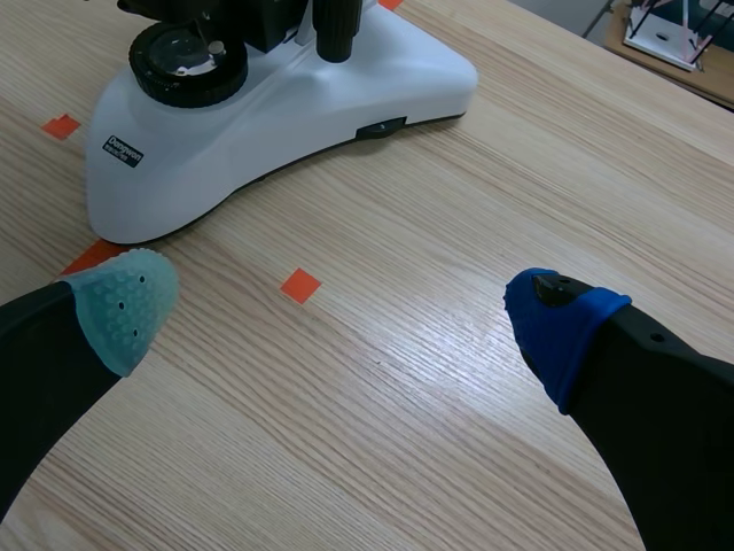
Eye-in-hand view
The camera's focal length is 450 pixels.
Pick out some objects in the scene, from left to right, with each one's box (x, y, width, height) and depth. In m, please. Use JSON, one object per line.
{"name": "orange tape square", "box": [41, 114, 39, 26], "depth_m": 0.317}
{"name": "orange tape square", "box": [62, 240, 68, 36], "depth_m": 0.281}
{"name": "white microscope", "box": [86, 0, 391, 243], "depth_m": 0.249}
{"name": "orange tape square", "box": [281, 269, 40, 35], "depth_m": 0.291}

